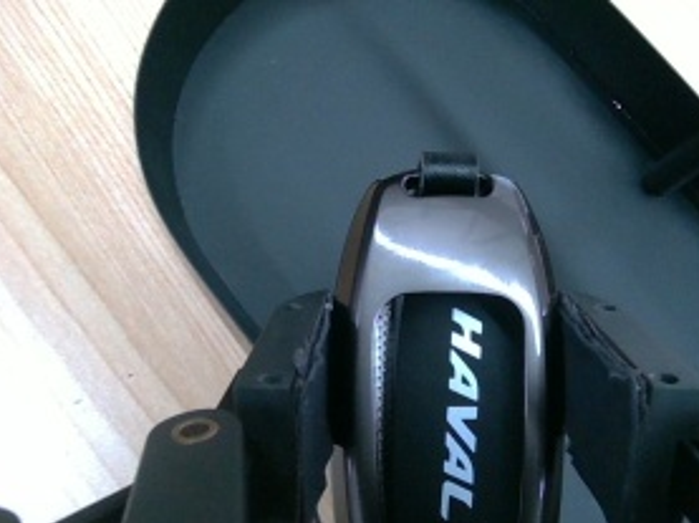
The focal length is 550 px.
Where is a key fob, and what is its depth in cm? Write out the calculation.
Position in the image: (447, 466)
Edges: (341, 378), (546, 378)
Apparent size = 546 − 341 = 205 px
True size ≈ 3.1 cm
Depth = focal length × true size / apparent size = 550 × 3.1 / 205 = 8.3 cm
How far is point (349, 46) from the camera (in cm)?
20.1
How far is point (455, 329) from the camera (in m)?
0.081
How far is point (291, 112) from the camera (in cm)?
19.6
